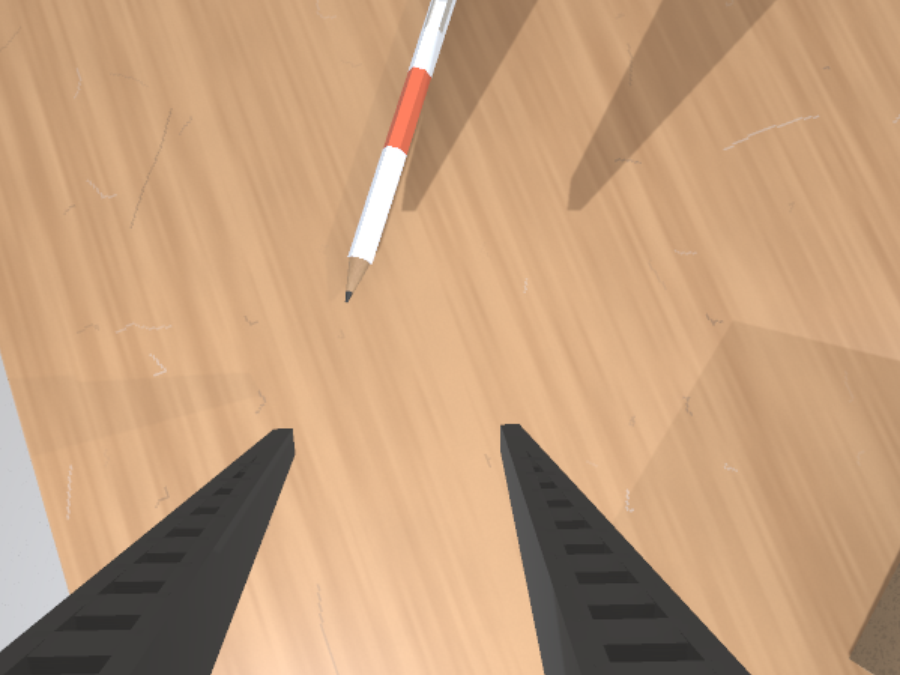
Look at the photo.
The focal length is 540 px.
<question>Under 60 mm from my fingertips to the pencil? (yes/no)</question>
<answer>no</answer>
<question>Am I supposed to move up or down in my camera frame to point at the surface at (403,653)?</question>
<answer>down</answer>
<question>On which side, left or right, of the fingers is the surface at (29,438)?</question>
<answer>left</answer>
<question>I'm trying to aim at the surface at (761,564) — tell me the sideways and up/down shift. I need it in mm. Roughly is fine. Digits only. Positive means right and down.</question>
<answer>110, 60</answer>
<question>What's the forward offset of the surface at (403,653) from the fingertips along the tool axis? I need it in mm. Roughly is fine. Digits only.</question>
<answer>19</answer>
